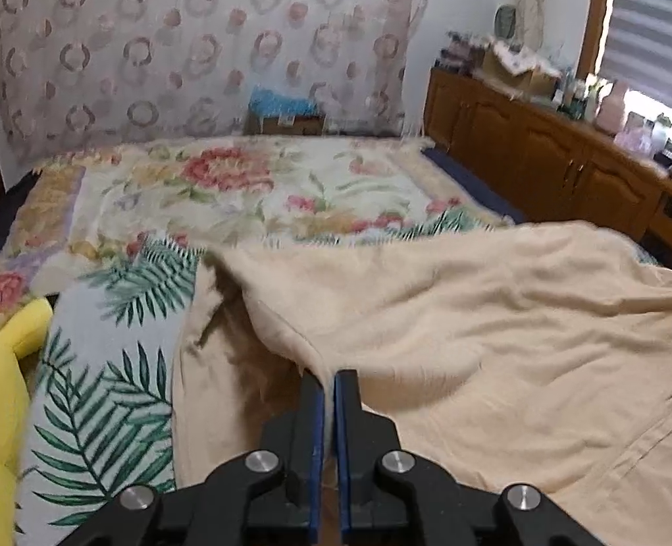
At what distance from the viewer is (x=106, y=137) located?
5.321 ft

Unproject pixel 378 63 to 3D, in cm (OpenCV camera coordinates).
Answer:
(21.7, -106.6, 186.9)

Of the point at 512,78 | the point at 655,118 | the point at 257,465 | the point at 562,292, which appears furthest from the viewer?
the point at 512,78

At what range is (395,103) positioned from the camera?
203.6cm

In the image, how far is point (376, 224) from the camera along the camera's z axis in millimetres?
924

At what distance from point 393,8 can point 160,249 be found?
175.3 cm

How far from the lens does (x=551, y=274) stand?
327 millimetres

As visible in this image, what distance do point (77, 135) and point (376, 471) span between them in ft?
6.680

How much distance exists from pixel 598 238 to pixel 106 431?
504 millimetres

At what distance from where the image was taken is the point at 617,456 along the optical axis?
19.6cm

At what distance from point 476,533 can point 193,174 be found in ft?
3.696

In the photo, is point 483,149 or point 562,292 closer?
point 562,292

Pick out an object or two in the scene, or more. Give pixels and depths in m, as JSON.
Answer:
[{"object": "bed", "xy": [216, 193], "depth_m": 0.978}]

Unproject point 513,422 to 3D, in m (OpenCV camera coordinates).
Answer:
(0.107, 0.090, 0.216)

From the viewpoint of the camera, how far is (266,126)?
1717mm

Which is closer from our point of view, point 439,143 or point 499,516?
point 499,516

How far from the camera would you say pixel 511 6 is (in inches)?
68.55

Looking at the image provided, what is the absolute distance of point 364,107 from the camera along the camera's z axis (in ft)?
6.530
